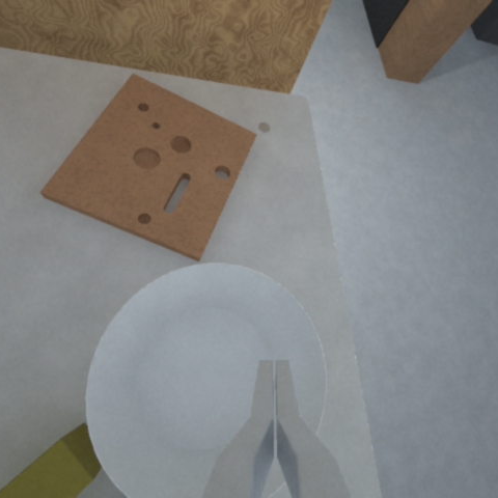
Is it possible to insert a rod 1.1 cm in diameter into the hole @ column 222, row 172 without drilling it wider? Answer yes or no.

yes

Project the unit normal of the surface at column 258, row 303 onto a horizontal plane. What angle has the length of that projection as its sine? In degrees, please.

73 degrees

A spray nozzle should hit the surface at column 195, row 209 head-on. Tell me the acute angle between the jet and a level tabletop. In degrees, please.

90 degrees

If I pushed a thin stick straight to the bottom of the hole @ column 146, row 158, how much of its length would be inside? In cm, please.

0.9 cm

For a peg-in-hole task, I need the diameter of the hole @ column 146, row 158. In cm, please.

3.2 cm

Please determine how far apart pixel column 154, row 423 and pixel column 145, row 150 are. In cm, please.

31.8 cm

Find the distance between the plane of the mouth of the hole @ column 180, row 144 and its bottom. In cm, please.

1.3 cm

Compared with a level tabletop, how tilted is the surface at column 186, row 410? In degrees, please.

0 degrees

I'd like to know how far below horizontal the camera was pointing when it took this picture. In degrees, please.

66 degrees

